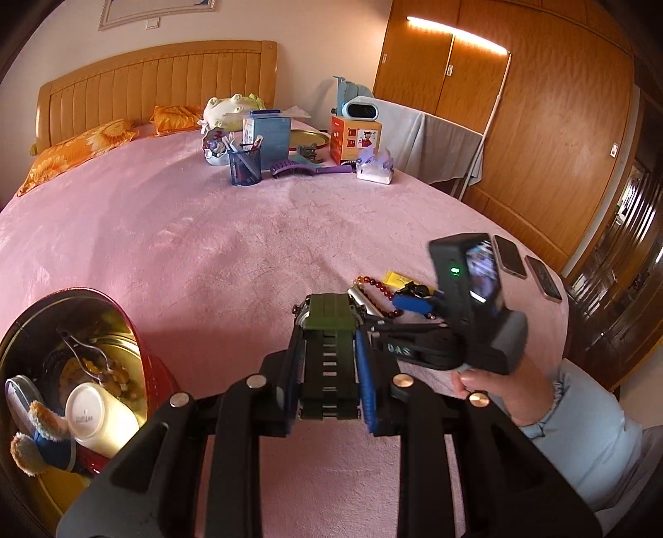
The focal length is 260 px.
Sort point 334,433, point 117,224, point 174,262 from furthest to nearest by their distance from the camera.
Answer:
point 117,224, point 174,262, point 334,433

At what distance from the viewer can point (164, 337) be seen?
0.23 m

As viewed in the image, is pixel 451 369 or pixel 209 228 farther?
pixel 209 228

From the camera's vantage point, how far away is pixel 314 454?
17.4 centimetres

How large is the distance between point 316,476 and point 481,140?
194.0 cm

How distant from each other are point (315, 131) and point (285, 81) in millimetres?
951

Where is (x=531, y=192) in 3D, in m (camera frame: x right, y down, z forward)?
(1.358, -0.527, 1.238)

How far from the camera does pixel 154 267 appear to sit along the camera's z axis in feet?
1.02

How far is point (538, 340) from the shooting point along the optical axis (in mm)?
307

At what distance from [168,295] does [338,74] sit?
227.8 centimetres

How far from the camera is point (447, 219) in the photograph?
578 mm

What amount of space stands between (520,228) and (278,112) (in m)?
1.67

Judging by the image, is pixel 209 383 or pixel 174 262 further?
pixel 174 262

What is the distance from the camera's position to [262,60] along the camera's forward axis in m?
1.29

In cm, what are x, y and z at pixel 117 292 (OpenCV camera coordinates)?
(-29.2, 3.0, 26.0)

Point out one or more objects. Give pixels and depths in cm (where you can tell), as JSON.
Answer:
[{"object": "green-strapped watch", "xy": [330, 356], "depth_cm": 10.9}, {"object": "open red tin", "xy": [137, 356]}]

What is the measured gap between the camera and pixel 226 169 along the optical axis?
2.154ft

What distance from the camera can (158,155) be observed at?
0.69 m
